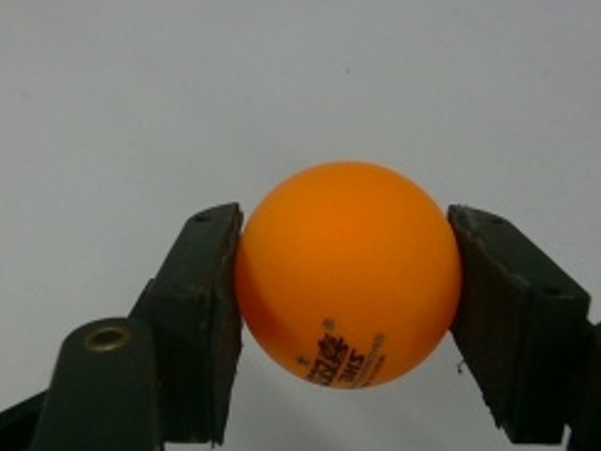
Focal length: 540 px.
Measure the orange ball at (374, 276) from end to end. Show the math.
Physical size ≈ 3.4 cm
Edges: (235, 276), (459, 276)
Size in pixels = 459 - 235 = 224 px
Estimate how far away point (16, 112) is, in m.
0.212
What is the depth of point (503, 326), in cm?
7.4
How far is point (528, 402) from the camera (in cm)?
7.3
